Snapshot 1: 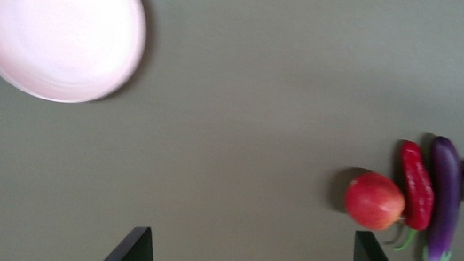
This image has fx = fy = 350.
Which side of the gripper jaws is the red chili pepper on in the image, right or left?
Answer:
Right
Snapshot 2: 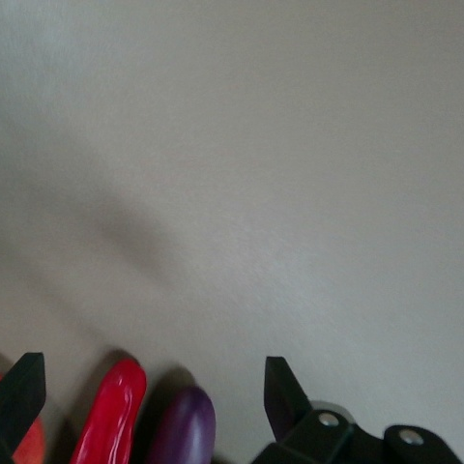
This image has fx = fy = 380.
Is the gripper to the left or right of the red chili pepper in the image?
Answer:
Right
